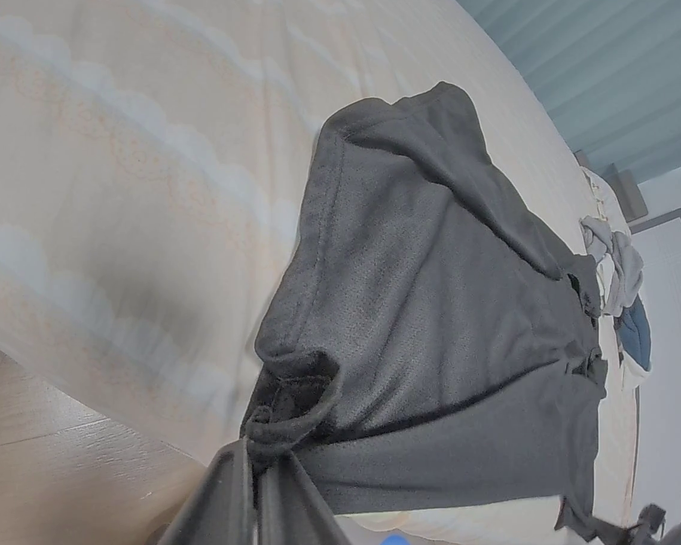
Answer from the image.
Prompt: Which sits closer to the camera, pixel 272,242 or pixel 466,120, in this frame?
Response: pixel 272,242

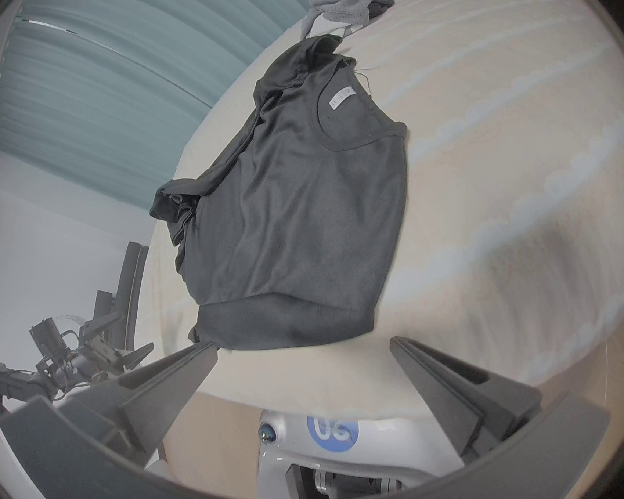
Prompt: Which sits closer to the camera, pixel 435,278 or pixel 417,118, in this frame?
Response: pixel 435,278

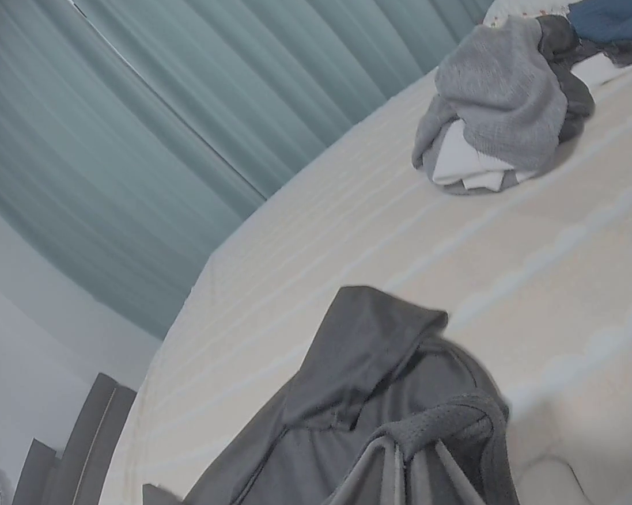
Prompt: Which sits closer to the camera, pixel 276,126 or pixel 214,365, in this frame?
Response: pixel 214,365

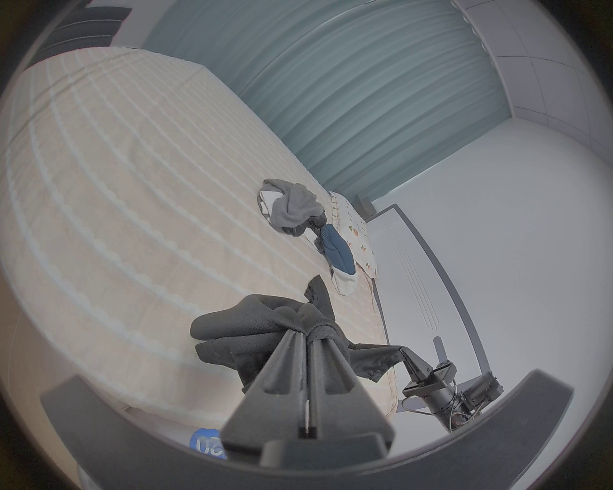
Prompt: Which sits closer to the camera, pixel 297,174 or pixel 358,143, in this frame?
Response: pixel 297,174

